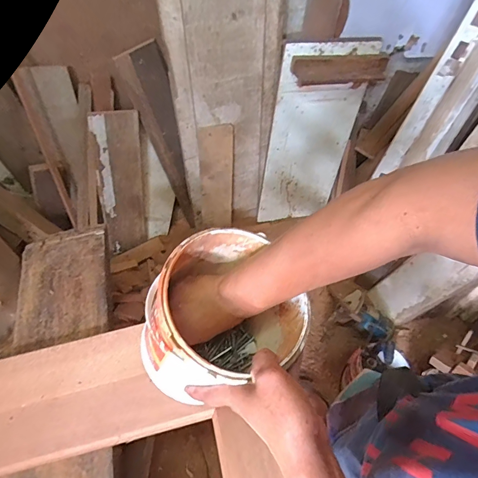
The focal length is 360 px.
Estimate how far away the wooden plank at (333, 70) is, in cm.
134.1
